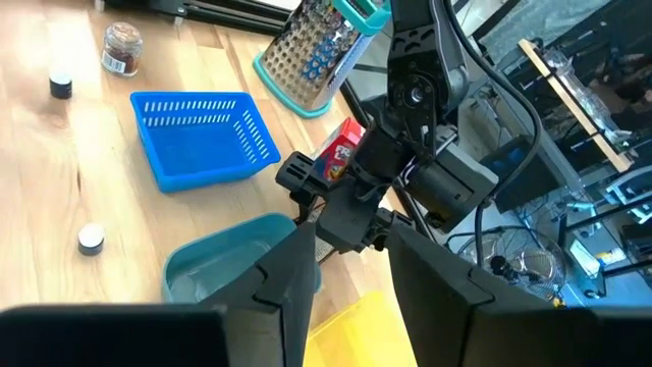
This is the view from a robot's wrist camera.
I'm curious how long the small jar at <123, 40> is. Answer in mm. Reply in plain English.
Physically, the small jar at <123, 40> is about 63 mm in length.

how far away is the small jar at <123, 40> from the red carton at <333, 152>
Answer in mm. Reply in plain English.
Measured point to point, the red carton at <333, 152> and the small jar at <123, 40> are 288 mm apart.

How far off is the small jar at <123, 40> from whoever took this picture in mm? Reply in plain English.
Measured from the camera, the small jar at <123, 40> is 389 mm away.

